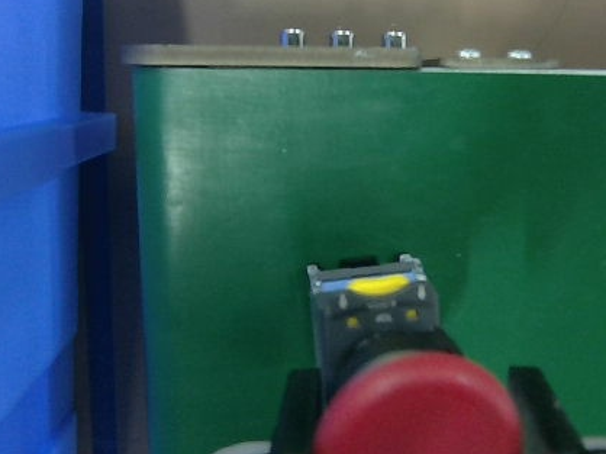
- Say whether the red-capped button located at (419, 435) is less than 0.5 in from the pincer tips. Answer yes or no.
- No
